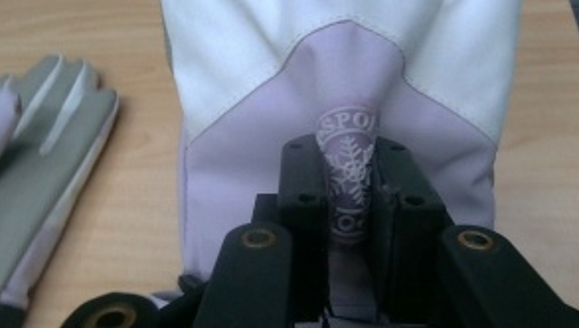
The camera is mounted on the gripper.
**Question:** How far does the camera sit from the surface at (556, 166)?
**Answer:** 8.9 in

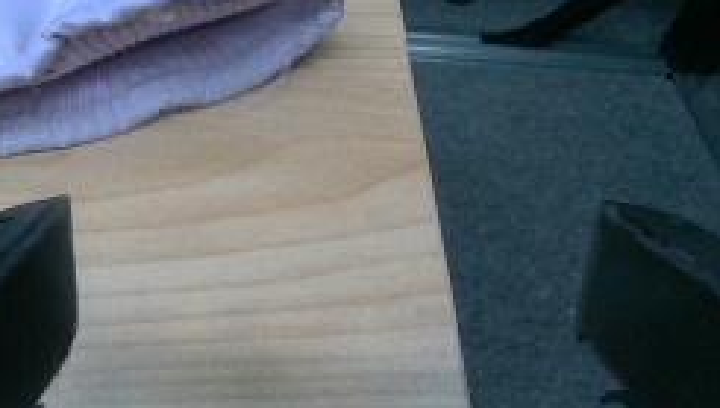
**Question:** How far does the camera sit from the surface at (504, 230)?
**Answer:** 40.8 in

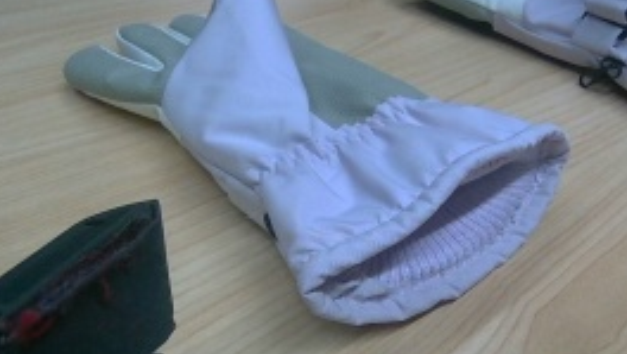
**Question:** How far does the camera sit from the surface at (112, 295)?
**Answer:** 2.9 in

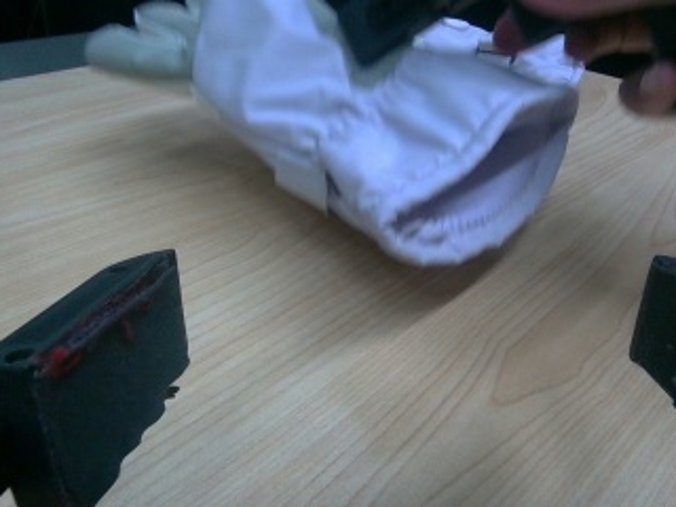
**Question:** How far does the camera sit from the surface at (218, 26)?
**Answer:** 8.6 in

